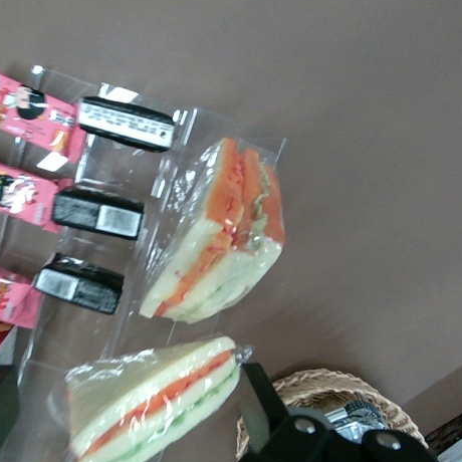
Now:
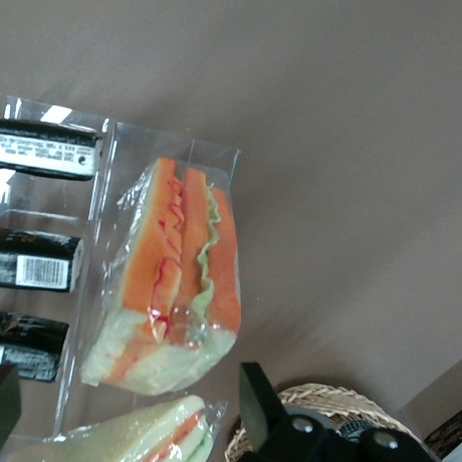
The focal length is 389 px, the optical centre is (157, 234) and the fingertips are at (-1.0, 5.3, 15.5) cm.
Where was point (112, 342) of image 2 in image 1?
[185, 259]
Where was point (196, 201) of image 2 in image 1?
[251, 169]
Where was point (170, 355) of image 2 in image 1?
[233, 260]
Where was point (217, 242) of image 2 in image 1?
[268, 195]
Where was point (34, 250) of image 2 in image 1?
[114, 203]
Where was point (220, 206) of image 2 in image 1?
[269, 175]
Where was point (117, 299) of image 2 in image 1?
[201, 214]
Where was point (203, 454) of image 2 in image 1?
[231, 384]
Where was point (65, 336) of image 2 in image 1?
[123, 283]
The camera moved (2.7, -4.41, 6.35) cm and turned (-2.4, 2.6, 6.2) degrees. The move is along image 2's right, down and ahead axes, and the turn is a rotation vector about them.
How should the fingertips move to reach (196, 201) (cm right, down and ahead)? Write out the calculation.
Same point in image 1: (251, 169)
Lens distortion: small
With the camera's turn undone = (251, 169) rotated by (2.4, -2.6, -6.2) degrees = (225, 144)
Shift in y = 144 - 201 = -57 px
Pixels from centre = 144 - 234 = -90 px
Depth = (focal length × move down - pixels from centre × move ahead) / shift = (389 × (-4.41) - (-90) × 6.35) / (-57) = (-1715.49 - (-571.5)) / (-57) = -1143.99 / (-57) = 20.1 cm
Right of the camera = (x - centre x) × depth / focal length = (196 - 157) × 20.1 / 389 = 2.0 cm
Down from the camera = (y - centre y) × depth / focal length = (201 - 234) × 20.1 / 389 = -1.7 cm
From the fingertips = (right, down, depth) - fingertips = (2.0, -1.7, 20.1) - (-1.0, 5.3, 15.5) = (3.0, -7.0, 4.6) cm
Is that point where the fingertips would close? no
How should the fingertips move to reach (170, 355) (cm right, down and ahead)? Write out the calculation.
Same point in image 1: (233, 260)
Lens distortion: small
With the camera's turn undone = (233, 260) rotated by (2.4, -2.6, -6.2) degrees = (216, 236)
Shift in y = 236 - 355 = -119 px
Pixels from centre = 236 - 234 = 2 px
Depth = (focal length × move down - pixels from centre × move ahead) / shift = (389 × (-4.41) - 2 × 6.35) / (-119) = (-1715.49 - 12.7) / (-119) = -1728.19 / (-119) = 14.5 cm
Right of the camera = (x - centre x) × depth / focal length = (170 - 157) × 14.5 / 389 = 0.5 cm
Down from the camera = (y - centre y) × depth / focal length = (355 - 234) × 14.5 / 389 = 4.5 cm
From the fingertips = (right, down, depth) - fingertips = (0.5, 4.5, 14.5) - (-1.0, 5.3, 15.5) = (1.5, -0.8, -1.0) cm
Is that point where the fingertips would close? yes
